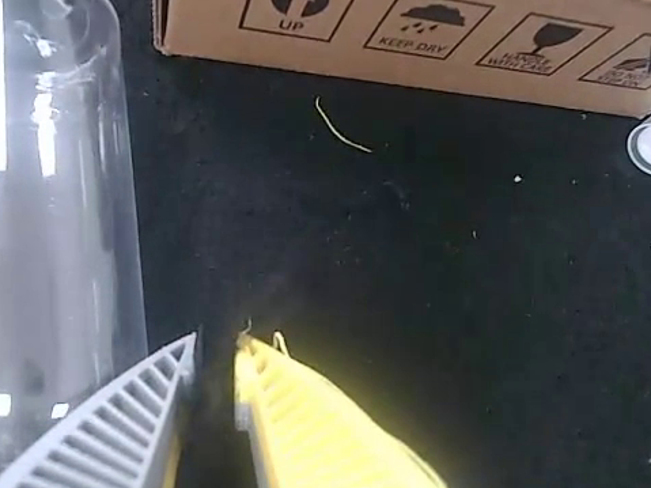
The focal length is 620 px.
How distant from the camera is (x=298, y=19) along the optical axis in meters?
0.15

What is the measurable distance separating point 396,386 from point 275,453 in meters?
0.07

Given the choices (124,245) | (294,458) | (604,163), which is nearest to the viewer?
(294,458)

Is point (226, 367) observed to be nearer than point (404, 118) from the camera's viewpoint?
Yes

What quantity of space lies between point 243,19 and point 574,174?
107 millimetres

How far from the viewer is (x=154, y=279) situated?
0.15 meters

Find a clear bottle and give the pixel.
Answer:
(21,218)

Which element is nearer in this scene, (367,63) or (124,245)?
(124,245)

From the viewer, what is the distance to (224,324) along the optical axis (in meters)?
0.15

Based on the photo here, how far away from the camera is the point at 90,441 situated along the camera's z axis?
86mm

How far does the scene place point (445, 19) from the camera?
150mm

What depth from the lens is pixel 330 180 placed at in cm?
16.7

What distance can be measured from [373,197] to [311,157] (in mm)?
20

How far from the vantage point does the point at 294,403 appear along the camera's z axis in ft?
0.35

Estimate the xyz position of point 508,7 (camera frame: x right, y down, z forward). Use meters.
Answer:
(0.041, -0.054, 0.147)

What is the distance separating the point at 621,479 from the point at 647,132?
0.10 m

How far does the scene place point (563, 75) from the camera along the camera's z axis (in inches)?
6.95

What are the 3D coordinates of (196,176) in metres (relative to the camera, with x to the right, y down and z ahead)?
(-0.033, -0.017, 0.157)
